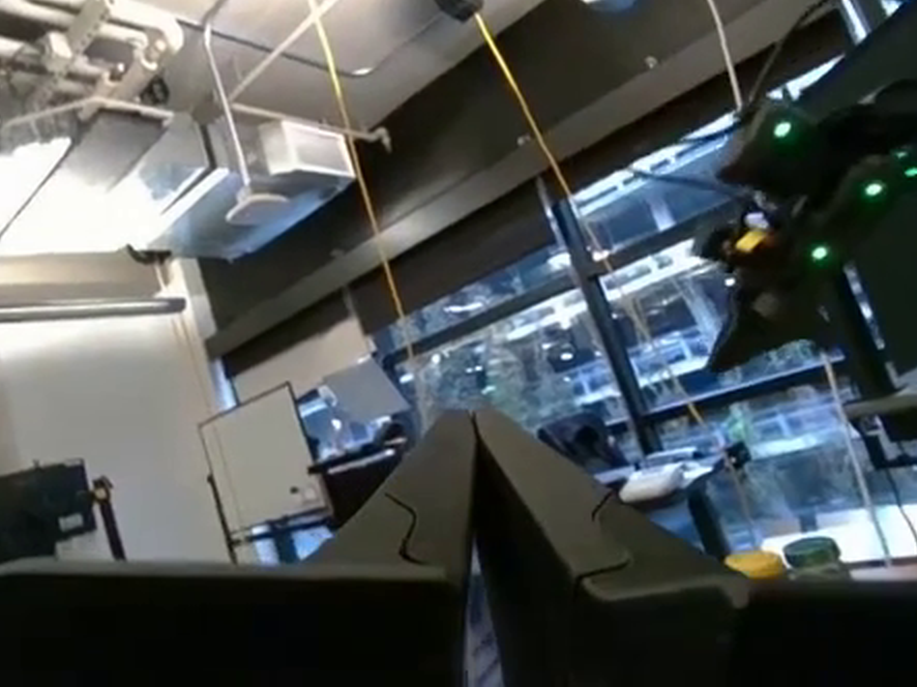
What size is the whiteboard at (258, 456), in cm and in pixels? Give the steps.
Actual span ≈ 77.2 cm
Edge pixels: (243, 404), (276, 517)
Span in pixels = √((276 - 243)² + (517 - 404)²) = 118 px
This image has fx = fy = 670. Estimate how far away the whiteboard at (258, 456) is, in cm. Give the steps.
Distance from the camera = focal length × actual span / span in pixels = 670 × 77.2 / 118 = 438.3 cm
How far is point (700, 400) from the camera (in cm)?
323.6
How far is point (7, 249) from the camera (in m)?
3.936
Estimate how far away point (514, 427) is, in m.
0.095
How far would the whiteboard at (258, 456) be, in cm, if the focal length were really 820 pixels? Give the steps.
Distance from the camera = focal length × actual span / span in pixels = 820 × 77.2 / 118 = 536.5 cm
